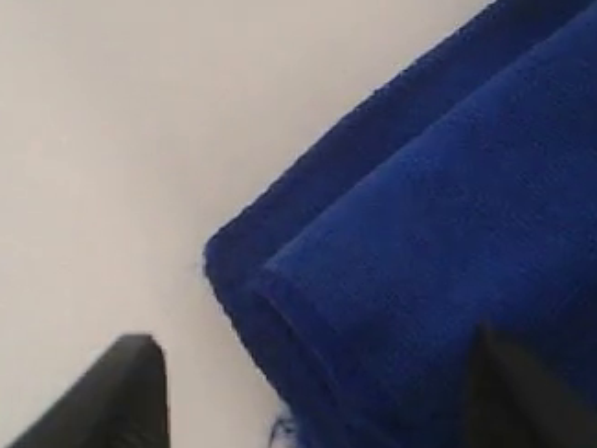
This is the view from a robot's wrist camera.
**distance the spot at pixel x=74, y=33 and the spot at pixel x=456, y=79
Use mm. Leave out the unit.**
113

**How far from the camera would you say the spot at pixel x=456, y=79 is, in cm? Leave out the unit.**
22.3

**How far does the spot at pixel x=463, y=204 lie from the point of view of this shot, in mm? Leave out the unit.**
194

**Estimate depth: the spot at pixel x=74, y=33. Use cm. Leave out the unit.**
26.0

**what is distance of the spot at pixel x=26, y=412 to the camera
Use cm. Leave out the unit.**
9.5

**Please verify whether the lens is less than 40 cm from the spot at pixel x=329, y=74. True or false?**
True.

